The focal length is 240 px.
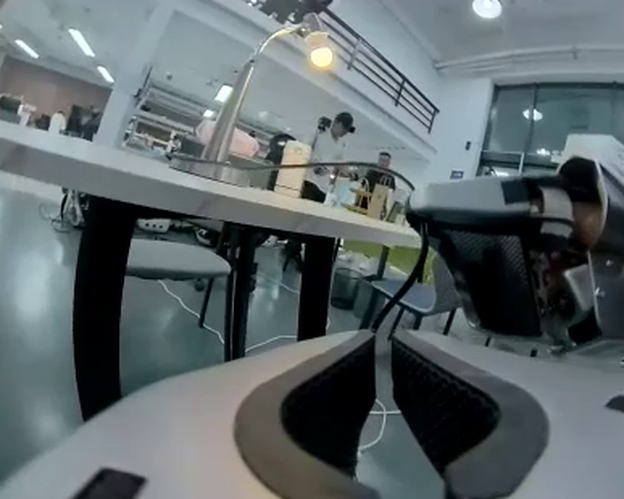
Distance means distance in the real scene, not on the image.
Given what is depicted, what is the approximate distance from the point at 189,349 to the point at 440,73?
6.297 m

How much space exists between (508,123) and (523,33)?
6.046 ft

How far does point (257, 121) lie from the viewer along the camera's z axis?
10.096 feet

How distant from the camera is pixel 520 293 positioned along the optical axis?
131mm

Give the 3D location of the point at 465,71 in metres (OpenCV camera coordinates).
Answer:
(3.059, -3.793, 3.648)

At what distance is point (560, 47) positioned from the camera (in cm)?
182.9

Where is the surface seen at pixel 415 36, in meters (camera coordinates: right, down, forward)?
(1.825, -4.318, 3.517)

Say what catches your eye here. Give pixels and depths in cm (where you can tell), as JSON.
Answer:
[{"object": "lamp", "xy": [321, 54], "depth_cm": 46.9}, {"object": "long white table", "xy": [112, 181]}]

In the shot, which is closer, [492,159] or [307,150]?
[307,150]

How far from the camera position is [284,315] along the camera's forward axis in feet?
5.143

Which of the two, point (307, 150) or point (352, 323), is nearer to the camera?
point (307, 150)

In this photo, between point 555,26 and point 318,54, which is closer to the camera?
point 318,54

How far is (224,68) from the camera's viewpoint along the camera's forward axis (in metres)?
3.209

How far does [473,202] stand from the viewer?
123 millimetres

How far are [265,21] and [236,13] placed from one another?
14.31 inches

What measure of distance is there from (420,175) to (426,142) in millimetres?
709

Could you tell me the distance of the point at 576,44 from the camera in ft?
5.313

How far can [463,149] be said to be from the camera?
380.6 cm
